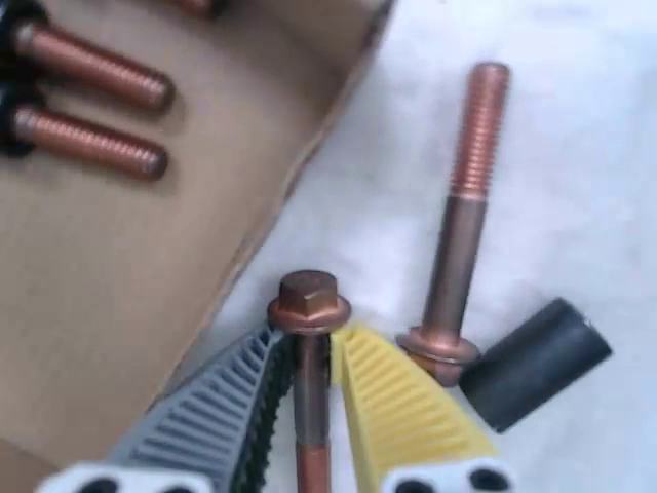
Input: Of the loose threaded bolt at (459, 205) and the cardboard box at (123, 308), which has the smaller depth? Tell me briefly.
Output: Closer: the loose threaded bolt
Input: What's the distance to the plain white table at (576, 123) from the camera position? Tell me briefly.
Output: Roughly 0.121m from the viewpoint.
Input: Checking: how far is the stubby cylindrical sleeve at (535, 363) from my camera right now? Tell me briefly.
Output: Somewhere near 0.133m.
